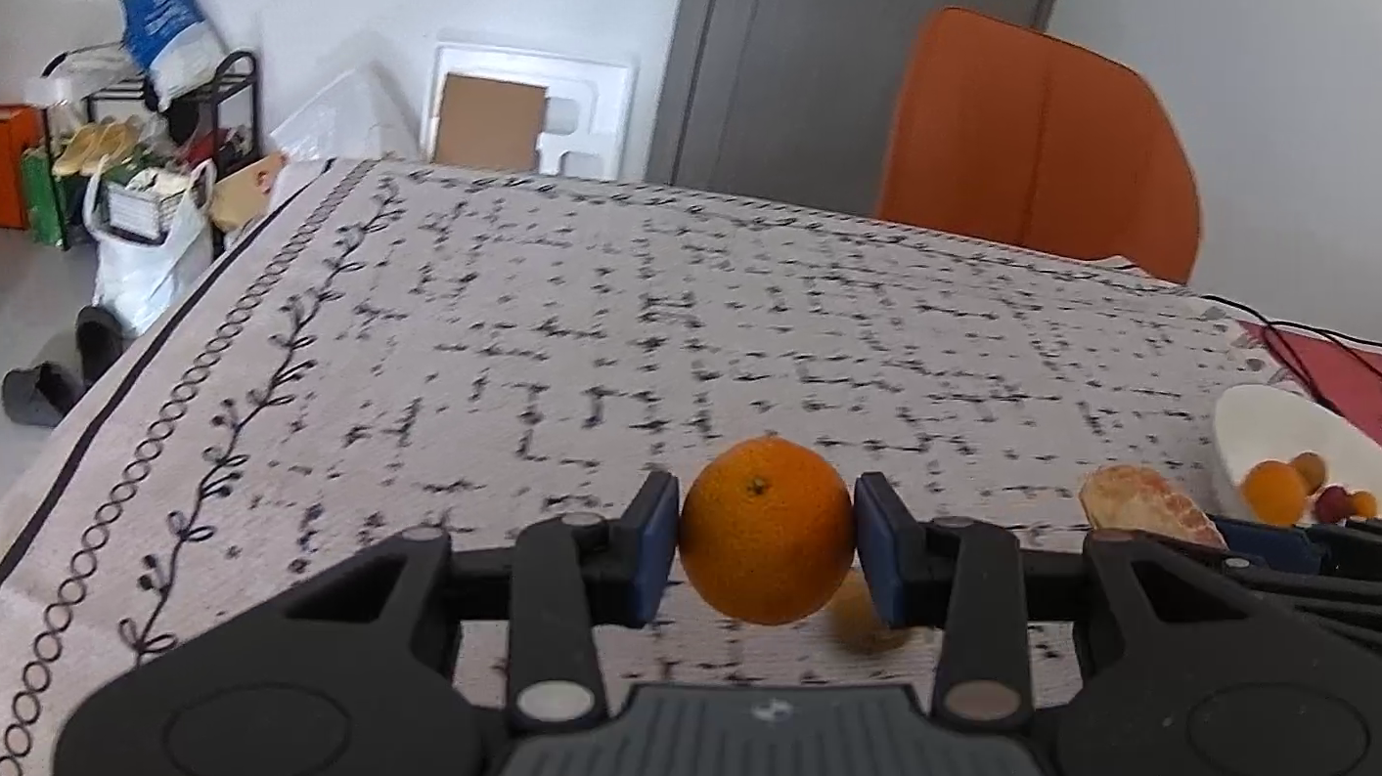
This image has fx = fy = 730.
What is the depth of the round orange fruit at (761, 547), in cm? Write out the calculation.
Real size ≈ 3.6 cm
Edge pixels: (736, 618), (799, 446)
Apparent size = √((799 - 736)² + (618 - 446)²) = 183 px
Depth = focal length · real size / apparent size = 730 · 3.6 / 183 = 14.4 cm
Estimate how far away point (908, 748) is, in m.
0.053
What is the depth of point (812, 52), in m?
1.598
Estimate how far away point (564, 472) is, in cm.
23.4
